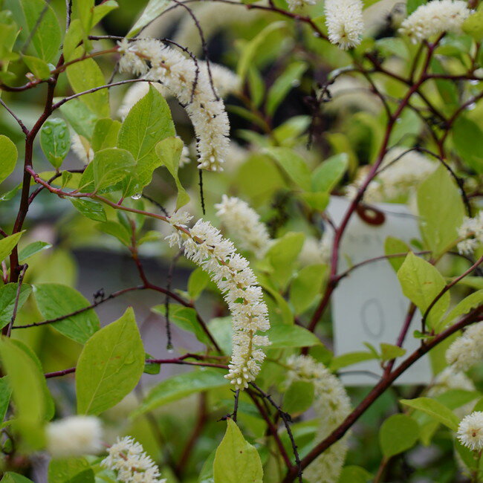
* **camera-nearest of the green leaf at pixel <146, 134> and the plant label tag:** The green leaf.
* **sensor-to-dense white blossom cluster at pixel <232, 291> distance:** 410 mm.
* **the thin twig at pixel <16, 299> observed depth:** 412 mm.
* **d(the green leaf at pixel <146, 134>, the thin twig at pixel <16, 299>):** 99 mm.
* **the point at <356, 279> camera distance:** 623 mm.
* **depth at the point at <99, 100>:** 488 mm.
* **range to the point at <205, 102>:** 428 mm.
